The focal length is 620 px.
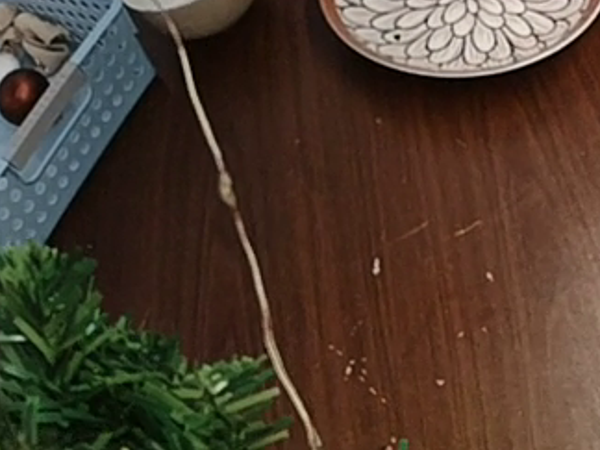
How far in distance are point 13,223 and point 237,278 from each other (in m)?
0.16

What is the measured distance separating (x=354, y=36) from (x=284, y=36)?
0.259 ft

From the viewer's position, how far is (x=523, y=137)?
36.2 cm

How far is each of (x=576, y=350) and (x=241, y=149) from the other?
0.25 meters

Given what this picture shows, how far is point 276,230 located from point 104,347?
0.24 meters

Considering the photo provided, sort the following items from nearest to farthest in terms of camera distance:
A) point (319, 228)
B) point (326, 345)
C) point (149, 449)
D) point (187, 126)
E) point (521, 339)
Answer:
point (149, 449), point (521, 339), point (326, 345), point (319, 228), point (187, 126)

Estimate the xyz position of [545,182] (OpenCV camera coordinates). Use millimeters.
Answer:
(144, -23, 345)

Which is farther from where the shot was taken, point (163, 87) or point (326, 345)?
point (163, 87)

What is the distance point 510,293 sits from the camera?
0.32 metres

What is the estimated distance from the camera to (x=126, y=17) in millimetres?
416

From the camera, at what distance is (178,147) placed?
0.44m

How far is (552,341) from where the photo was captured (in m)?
0.30

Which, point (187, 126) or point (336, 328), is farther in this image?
point (187, 126)

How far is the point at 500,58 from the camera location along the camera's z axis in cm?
37.5

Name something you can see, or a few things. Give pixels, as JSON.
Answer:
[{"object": "thin light wire", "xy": [217, 150]}]

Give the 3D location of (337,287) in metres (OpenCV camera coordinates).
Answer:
(0.022, 0.036, 0.356)

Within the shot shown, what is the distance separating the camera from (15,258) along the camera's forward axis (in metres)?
0.14

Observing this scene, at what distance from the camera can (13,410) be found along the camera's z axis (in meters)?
0.13
